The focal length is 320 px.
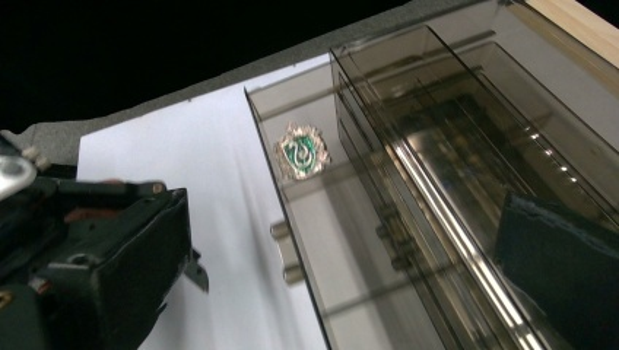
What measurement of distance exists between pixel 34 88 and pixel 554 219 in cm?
132.4

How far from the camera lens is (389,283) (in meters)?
0.23

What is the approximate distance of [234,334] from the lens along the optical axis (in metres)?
0.23

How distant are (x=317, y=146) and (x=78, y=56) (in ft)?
3.50

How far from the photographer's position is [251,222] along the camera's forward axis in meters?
0.28

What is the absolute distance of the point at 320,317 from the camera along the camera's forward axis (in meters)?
0.14

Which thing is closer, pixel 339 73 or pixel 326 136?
pixel 339 73

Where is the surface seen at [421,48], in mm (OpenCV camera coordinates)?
(83, -93, 234)

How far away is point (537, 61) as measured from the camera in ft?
0.76

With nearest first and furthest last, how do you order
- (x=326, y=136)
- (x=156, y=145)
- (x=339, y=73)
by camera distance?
(x=339, y=73)
(x=326, y=136)
(x=156, y=145)

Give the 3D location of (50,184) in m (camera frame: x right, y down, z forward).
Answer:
(-0.144, 0.005, 0.176)

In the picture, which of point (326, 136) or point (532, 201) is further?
point (326, 136)

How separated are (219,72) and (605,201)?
1.14 meters

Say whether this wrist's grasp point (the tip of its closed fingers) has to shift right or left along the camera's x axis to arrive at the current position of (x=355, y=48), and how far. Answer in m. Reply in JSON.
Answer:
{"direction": "right", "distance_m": 0.023}

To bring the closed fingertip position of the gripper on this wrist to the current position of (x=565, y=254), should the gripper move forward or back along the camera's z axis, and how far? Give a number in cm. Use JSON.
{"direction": "back", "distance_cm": 4.5}

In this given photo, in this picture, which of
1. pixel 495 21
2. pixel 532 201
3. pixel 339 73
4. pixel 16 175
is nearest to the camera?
pixel 532 201

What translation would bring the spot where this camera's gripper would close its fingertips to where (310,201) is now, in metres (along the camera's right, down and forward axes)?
(-0.008, 0.017, 0.167)

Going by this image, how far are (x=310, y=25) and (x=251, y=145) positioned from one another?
952mm

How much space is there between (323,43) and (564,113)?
1076 millimetres

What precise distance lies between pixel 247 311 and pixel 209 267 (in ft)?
0.16

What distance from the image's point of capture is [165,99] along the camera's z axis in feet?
3.81

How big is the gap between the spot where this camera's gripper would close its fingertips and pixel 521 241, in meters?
0.06

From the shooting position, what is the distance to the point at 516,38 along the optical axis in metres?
0.24

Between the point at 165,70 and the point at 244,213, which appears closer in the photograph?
the point at 244,213

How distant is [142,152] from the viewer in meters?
0.33

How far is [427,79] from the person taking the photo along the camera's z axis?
259 mm

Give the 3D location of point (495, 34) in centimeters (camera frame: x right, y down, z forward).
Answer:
(14.9, -11.2, 25.1)
